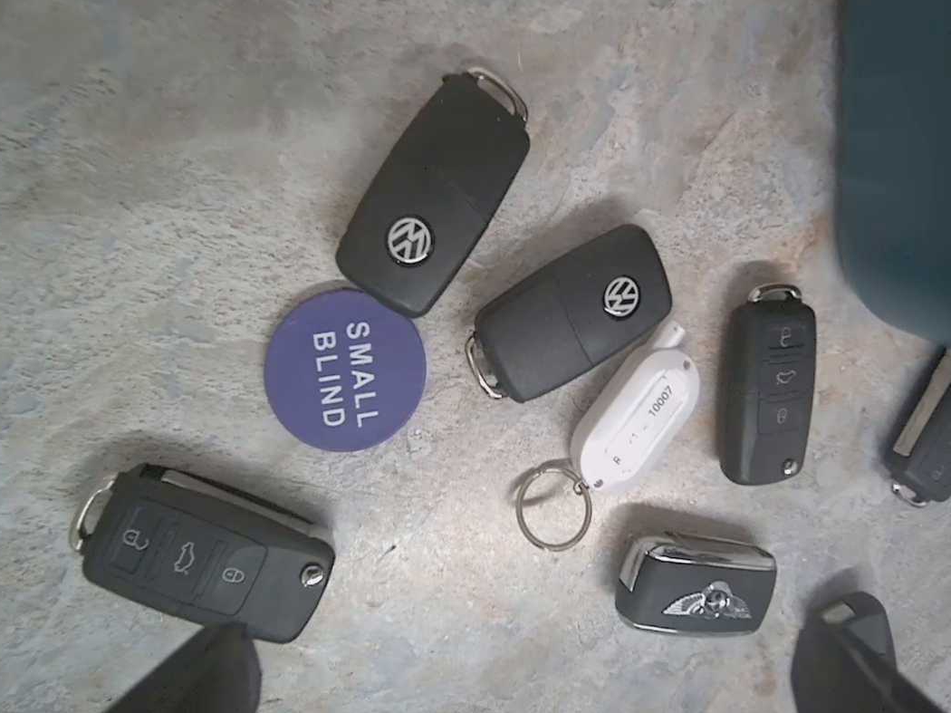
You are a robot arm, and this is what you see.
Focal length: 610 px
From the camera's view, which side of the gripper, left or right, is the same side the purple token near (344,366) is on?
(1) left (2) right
1
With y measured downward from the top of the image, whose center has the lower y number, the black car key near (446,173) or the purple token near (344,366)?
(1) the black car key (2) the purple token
1
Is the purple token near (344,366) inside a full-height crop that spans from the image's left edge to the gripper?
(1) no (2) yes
2
